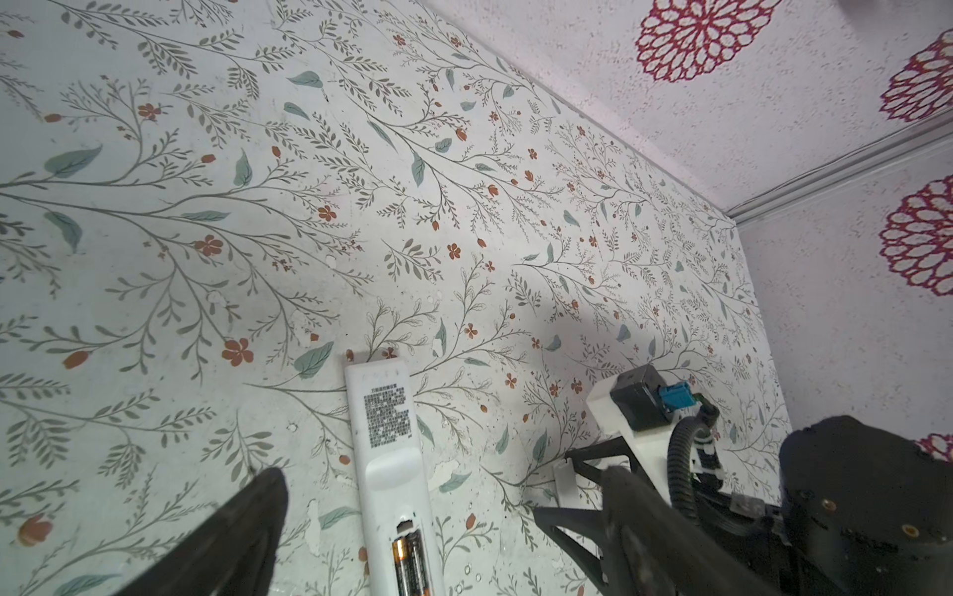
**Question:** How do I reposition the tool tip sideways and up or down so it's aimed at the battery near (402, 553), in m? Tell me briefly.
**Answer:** I'd say 0.029 m to the left and 0.161 m down.

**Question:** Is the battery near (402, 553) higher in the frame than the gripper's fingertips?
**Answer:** No.

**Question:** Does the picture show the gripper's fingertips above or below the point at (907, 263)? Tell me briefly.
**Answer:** In the picture, the gripper's fingertips are below the point at (907, 263).

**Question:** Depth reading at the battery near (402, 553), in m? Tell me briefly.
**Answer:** I'd estimate 0.227 m.

